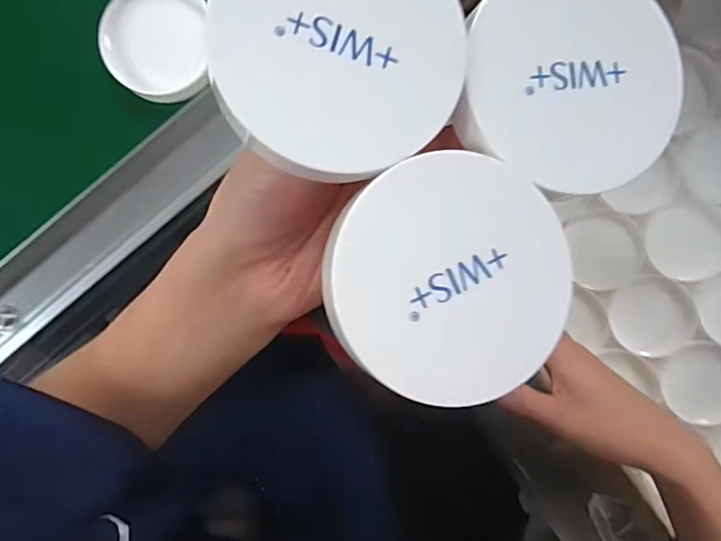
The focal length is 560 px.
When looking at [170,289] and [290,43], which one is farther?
[170,289]

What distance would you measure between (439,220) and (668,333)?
0.458m

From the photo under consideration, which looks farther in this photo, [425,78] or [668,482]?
[668,482]

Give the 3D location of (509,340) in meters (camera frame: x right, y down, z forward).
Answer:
(0.047, 0.022, 0.175)

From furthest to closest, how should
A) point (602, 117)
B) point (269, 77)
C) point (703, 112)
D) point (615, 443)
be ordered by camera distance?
point (703, 112) > point (615, 443) > point (602, 117) > point (269, 77)

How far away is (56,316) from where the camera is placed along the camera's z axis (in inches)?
15.20

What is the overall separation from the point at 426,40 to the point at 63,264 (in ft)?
1.056

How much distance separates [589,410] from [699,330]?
25.9 centimetres

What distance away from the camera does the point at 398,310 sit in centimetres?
16.7

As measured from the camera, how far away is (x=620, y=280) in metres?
0.537

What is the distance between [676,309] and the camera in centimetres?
53.1

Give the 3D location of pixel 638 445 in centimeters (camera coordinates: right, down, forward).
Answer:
(16.7, 10.5, 33.8)

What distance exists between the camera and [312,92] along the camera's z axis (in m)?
0.162

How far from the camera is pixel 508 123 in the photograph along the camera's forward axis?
0.177m

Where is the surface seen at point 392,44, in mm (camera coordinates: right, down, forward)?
(10, -68, 166)

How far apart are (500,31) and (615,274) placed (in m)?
0.421

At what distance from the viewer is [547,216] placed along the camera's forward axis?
17.6 centimetres

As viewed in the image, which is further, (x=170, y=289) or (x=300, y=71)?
(x=170, y=289)

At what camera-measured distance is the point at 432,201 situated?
170 mm

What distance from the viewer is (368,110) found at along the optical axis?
0.166m

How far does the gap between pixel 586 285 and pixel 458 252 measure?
419 mm

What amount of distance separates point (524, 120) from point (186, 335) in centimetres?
15.6

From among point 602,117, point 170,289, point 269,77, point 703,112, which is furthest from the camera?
point 703,112
